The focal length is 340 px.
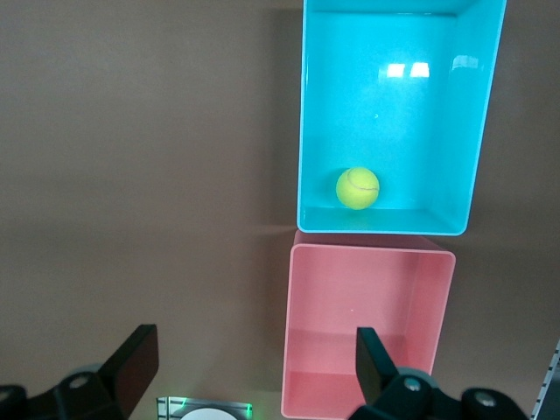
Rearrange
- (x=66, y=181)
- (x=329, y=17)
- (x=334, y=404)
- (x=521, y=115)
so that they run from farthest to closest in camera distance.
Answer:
1. (x=334, y=404)
2. (x=66, y=181)
3. (x=521, y=115)
4. (x=329, y=17)

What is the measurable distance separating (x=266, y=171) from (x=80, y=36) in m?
0.347

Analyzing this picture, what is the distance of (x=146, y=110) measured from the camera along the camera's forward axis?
536 millimetres

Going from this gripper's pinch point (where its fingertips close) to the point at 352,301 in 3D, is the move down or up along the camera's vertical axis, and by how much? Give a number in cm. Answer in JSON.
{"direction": "down", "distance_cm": 10.6}

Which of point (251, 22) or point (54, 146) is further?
point (54, 146)

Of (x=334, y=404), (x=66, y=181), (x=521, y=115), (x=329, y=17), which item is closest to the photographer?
(x=329, y=17)

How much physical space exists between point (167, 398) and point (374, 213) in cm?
56.0

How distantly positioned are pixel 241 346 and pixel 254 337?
0.111 feet

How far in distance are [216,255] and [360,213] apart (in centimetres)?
26.0

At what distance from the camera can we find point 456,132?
0.492m

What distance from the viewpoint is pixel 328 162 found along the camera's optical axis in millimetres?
554

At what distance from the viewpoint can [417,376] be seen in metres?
0.107

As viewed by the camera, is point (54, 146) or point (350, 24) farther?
point (54, 146)

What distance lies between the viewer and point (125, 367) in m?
0.118

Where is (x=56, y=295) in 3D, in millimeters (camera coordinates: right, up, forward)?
(-423, -157, 628)

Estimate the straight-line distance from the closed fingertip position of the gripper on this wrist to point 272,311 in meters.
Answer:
0.485

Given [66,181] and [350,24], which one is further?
[66,181]

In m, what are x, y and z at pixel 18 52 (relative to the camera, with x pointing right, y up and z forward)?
(-0.404, 0.244, 0.515)

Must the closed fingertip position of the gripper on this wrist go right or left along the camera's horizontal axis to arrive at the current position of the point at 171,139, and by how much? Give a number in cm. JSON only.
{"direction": "left", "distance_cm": 16.8}

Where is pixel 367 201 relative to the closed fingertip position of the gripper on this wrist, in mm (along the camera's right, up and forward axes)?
(141, 74, 350)

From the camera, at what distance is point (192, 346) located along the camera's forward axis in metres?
0.654

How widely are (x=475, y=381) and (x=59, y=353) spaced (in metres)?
0.826

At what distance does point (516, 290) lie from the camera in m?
0.611

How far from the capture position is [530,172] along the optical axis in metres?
0.552

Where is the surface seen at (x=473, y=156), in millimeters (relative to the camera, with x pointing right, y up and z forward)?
(258, 74, 454)

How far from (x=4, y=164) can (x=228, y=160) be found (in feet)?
1.239

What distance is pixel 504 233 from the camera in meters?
0.581
